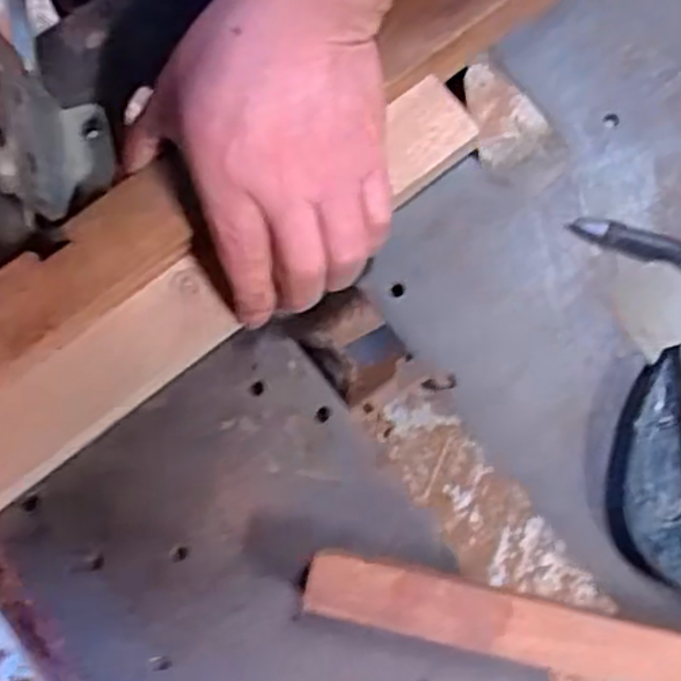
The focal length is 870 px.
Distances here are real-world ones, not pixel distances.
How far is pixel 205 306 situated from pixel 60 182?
10.7cm

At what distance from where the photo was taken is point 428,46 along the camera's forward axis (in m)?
0.398

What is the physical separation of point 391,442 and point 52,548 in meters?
0.163

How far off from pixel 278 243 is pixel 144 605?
17.6 cm

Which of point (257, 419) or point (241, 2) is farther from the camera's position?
point (257, 419)

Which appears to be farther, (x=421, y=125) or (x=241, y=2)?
(x=421, y=125)

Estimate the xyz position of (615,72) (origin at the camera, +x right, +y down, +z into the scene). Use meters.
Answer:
(0.141, -0.137, 0.431)

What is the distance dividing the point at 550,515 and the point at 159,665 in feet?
0.614

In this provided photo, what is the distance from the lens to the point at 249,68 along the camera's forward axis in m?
0.351

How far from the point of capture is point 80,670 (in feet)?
1.316

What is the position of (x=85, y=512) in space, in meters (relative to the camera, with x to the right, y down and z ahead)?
(-0.117, 0.079, 0.417)

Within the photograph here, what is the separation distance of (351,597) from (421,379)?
10.8 cm

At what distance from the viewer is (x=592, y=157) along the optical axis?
1.389 ft

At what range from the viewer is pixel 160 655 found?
402mm

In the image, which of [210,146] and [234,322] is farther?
[234,322]

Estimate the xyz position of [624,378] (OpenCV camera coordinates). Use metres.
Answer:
(0.133, 0.018, 0.402)

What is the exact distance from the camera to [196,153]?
0.361 metres

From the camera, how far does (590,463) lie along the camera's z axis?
1.314 ft

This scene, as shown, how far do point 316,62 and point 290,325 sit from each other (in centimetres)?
12.7

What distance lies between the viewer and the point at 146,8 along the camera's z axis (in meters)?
0.460

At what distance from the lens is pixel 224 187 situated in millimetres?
361
